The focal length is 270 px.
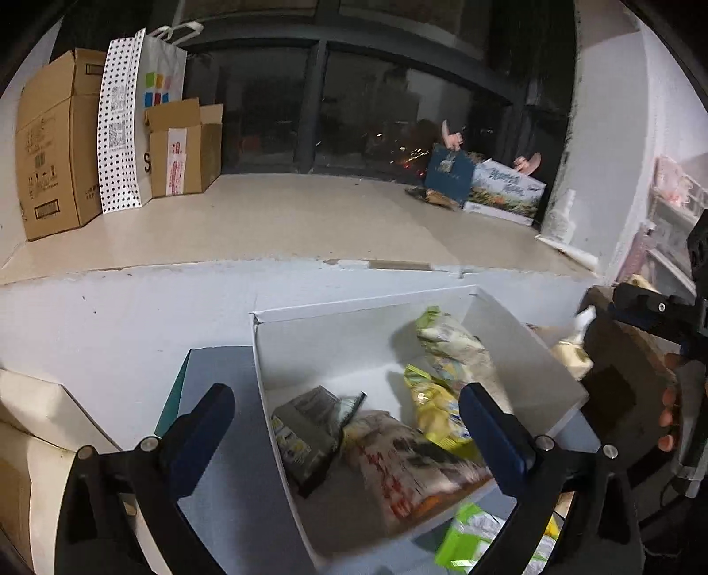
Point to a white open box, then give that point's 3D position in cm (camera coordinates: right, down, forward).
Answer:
(367, 319), at (1.9, 1.3, 27.9)

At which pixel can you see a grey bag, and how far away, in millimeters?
[305, 434], 212 millimeters

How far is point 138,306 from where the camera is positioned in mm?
269

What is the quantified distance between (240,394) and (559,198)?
35.54 inches

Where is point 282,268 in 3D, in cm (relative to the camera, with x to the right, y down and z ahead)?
(-7.3, -4.2, 29.4)

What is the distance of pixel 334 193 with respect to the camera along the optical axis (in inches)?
21.64

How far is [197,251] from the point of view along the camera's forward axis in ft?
0.930

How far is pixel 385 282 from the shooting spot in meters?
0.335

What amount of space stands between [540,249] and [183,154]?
2.719 feet

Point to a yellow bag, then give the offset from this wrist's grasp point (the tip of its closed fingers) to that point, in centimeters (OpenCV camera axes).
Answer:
(436, 412), offset (8.5, 6.7, 10.9)

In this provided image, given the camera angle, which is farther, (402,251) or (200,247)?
(402,251)

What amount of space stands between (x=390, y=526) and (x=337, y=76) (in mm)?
901

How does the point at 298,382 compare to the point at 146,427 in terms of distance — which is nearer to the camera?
the point at 298,382

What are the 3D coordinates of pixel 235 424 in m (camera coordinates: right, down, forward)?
(-0.122, 0.127, 0.255)

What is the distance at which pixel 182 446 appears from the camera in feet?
0.206

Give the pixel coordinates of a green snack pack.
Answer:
[478, 535]

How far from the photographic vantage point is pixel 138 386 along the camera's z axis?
0.350m

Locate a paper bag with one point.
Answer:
[133, 115]

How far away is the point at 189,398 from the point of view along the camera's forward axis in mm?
268

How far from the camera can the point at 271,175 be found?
656mm

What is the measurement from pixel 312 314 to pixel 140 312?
235 millimetres

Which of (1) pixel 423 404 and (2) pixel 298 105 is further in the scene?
(2) pixel 298 105
